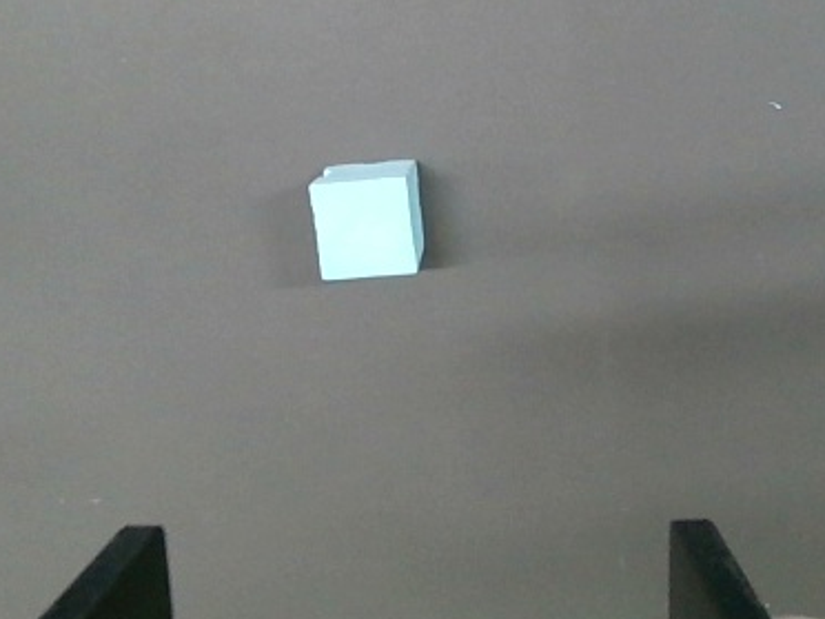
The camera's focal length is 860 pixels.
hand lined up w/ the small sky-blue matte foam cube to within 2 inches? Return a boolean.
False
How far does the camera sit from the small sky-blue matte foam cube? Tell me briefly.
I'd estimate 19.7 inches.
